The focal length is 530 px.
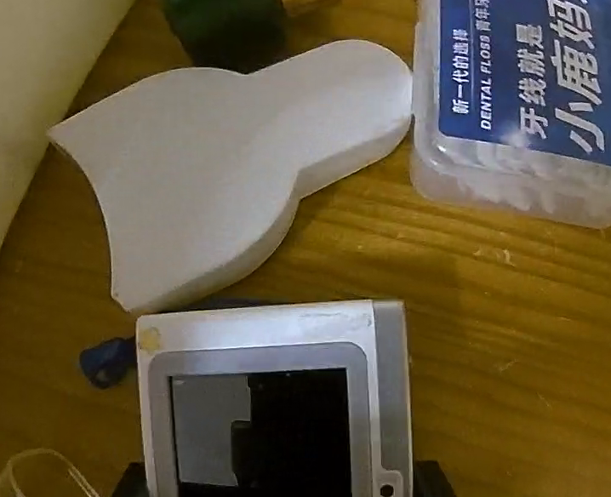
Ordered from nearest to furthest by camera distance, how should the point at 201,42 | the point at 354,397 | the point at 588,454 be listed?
the point at 354,397, the point at 588,454, the point at 201,42

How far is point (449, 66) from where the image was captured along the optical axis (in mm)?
113

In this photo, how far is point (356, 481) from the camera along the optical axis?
91 millimetres

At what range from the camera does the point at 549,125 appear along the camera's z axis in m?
0.11

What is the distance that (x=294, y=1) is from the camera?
0.15 meters

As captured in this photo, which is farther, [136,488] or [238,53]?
[238,53]

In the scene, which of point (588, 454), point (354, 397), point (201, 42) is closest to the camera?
point (354, 397)

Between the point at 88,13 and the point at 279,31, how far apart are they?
0.06 metres

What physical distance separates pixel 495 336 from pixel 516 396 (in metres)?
0.02

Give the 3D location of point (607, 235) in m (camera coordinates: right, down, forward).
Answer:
(0.084, -0.007, 0.130)

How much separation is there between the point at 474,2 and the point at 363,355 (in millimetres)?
89

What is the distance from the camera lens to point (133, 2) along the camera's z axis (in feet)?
0.54

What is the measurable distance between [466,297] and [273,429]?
62 millimetres

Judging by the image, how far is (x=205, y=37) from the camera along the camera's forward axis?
13.9 cm

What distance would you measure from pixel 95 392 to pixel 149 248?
0.04 m

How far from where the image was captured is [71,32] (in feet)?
0.46

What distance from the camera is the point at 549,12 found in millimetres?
114

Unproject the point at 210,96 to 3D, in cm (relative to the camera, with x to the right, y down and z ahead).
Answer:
(-2.5, -4.2, 13.8)

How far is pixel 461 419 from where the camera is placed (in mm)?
120

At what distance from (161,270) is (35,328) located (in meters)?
0.05

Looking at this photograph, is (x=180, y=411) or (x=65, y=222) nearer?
(x=180, y=411)

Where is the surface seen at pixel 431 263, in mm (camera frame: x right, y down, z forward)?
(32, 3, 132)
